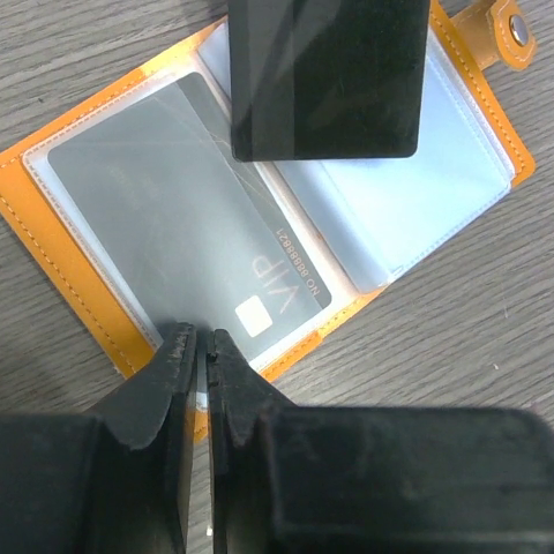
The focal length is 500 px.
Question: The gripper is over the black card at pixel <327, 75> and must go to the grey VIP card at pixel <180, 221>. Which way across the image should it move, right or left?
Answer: left

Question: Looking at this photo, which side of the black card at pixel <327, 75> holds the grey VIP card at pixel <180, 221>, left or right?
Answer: left

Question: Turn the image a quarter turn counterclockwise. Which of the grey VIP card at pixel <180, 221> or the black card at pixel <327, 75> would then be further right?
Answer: the grey VIP card

